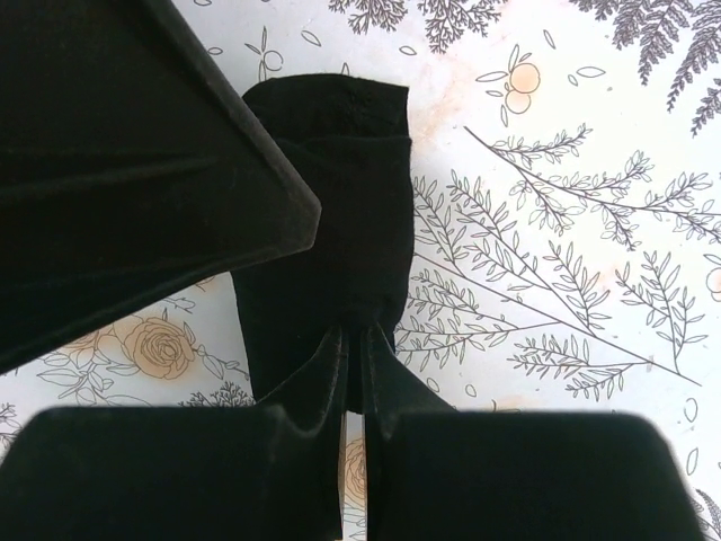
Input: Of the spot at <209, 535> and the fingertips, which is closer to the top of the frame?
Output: the fingertips
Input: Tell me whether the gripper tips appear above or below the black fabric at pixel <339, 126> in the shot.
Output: below
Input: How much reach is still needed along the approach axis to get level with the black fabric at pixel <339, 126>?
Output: 0.052 m
